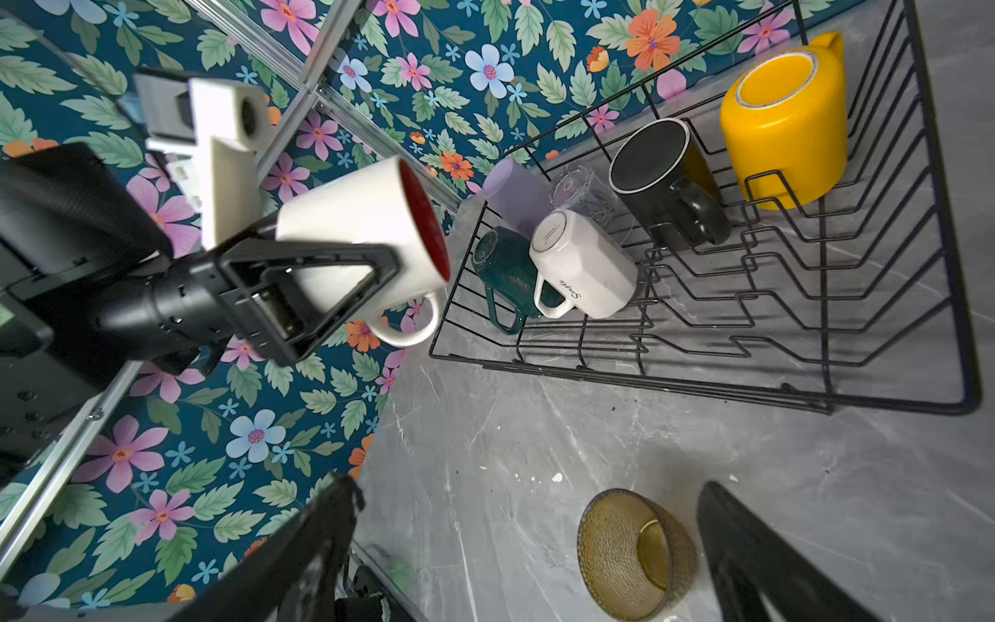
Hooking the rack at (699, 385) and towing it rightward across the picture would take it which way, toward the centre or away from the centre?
away from the centre
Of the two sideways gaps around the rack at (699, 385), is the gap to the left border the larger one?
yes
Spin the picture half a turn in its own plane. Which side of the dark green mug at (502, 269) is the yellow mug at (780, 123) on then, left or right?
left
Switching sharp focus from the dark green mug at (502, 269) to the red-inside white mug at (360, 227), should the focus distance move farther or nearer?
nearer
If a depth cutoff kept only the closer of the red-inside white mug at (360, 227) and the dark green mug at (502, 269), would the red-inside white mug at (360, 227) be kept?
yes
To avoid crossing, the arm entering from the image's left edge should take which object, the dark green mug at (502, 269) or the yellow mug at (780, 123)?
the dark green mug
